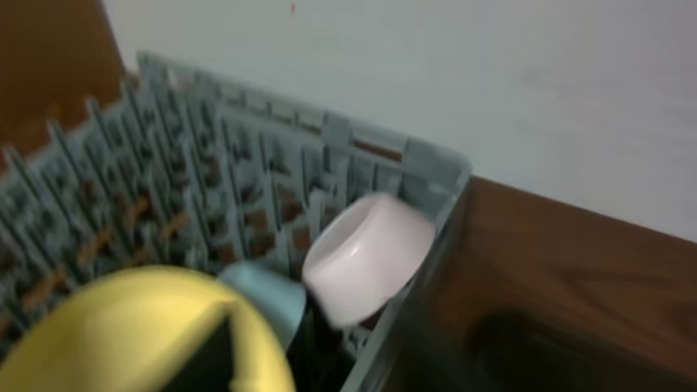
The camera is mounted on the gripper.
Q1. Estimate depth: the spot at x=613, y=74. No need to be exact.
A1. 422 mm

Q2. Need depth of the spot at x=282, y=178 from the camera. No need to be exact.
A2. 527 mm

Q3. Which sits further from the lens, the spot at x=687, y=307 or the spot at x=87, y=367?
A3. the spot at x=687, y=307

